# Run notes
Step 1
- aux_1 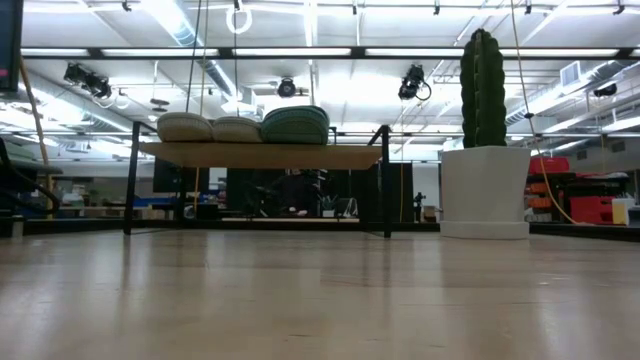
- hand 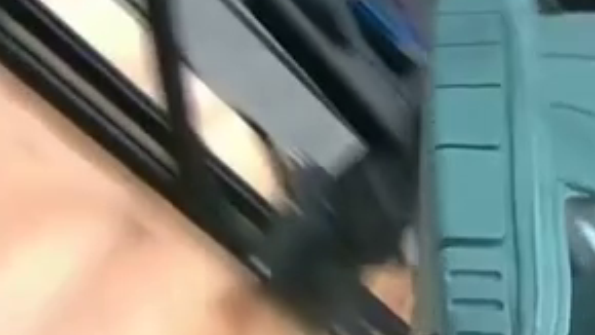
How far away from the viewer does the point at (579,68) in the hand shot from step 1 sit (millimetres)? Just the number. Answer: 115
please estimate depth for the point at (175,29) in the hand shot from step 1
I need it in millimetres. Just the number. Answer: 561
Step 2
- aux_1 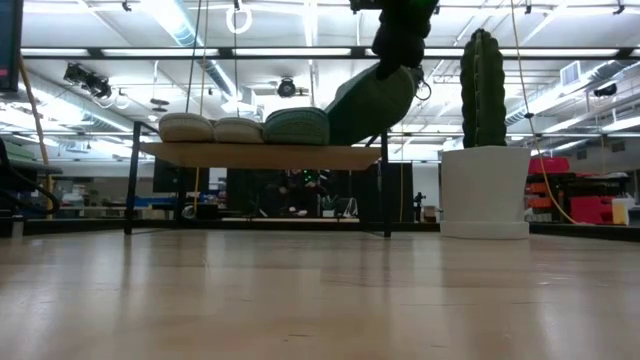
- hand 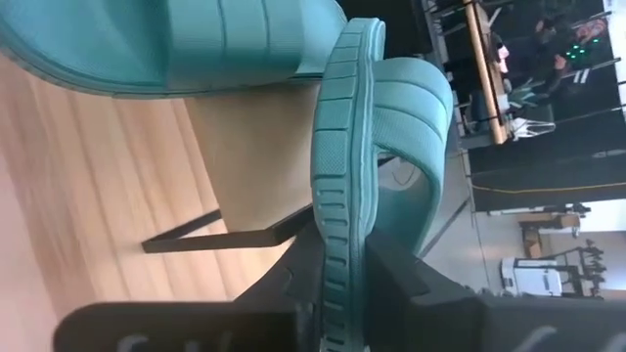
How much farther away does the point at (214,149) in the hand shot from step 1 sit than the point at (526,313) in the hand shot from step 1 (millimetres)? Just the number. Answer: 631
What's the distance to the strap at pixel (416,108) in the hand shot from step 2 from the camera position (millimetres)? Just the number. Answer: 119
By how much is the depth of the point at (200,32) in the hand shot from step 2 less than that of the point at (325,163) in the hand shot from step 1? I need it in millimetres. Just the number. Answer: 675
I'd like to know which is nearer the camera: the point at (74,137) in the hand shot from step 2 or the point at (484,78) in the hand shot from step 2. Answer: point at (74,137) in the hand shot from step 2
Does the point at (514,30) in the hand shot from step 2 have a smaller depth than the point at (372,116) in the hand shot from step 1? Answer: Nope
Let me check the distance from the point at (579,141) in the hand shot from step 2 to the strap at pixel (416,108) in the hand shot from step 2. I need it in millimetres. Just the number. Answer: 4213
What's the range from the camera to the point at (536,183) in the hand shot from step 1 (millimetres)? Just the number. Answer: 96
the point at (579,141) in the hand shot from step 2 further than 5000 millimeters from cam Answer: Nope
